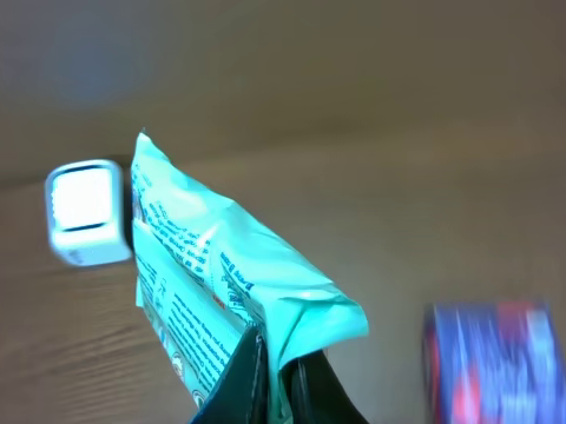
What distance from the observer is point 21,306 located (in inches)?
19.99

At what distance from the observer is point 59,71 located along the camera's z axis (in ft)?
1.477

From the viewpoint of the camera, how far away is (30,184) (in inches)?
24.11

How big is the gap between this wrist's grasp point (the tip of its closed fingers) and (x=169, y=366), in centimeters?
40.9

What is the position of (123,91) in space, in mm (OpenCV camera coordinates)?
(-205, -155, 484)

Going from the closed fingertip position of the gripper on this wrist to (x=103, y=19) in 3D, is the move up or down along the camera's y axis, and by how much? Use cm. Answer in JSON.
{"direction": "up", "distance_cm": 23.9}

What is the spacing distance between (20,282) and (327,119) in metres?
0.492

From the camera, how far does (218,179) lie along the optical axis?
577 millimetres

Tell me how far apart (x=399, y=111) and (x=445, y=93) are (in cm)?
6.5

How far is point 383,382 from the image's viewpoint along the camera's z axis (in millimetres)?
420

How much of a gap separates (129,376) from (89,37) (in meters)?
0.391

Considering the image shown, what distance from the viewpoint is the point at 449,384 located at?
1.192 feet

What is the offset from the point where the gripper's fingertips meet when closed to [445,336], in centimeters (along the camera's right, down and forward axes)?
(16.4, 9.0, 28.9)

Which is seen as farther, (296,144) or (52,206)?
(296,144)

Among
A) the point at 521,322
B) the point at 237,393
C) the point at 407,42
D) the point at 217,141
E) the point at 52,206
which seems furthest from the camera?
the point at 217,141

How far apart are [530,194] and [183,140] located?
491 mm

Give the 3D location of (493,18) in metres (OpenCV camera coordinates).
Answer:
(0.243, -0.224, 0.440)

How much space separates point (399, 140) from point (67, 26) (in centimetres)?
45.3

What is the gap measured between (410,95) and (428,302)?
280 millimetres

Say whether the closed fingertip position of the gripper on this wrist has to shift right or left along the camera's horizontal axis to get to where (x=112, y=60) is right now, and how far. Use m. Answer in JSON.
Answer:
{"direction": "left", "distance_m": 0.199}

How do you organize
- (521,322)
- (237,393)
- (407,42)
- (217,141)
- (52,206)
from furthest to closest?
(217,141), (52,206), (407,42), (521,322), (237,393)

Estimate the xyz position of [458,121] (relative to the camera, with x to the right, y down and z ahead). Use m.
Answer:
(0.267, -0.138, 0.585)

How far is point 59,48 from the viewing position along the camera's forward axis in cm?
42.4

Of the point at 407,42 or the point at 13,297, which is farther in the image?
the point at 13,297

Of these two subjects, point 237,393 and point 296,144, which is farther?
point 296,144

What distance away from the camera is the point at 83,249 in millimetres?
487

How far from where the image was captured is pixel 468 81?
0.522 metres
